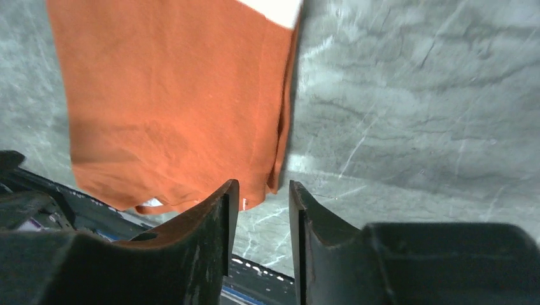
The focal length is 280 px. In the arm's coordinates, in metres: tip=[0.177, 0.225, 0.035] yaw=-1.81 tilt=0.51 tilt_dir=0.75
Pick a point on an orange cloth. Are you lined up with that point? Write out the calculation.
Orange cloth: at (177, 65)
Going straight down, the gripper lands at: (280, 164)
Gap right in the image ≈ -0.064 m
Gap up in the image ≈ 0.052 m
Image right, in the arm's axes = (cos(yaw), sin(yaw)) = (cos(-1.81), sin(-1.81)) = (-0.237, -0.972)
Image up, in the arm's axes = (-sin(yaw), cos(yaw)) = (0.972, -0.237)
Move = gap right * image right + gap up * image up = -0.064 * (-0.237, -0.972) + 0.052 * (0.972, -0.237) = (0.066, 0.050) m
New position = tip + move = (0.177, 0.225) + (0.066, 0.050) = (0.243, 0.275) m
Distance to move = sqrt(0.066^2 + 0.050^2) = 0.083 m
Lined up (within 0.02 m)? 0.083 >= 0.02, so no
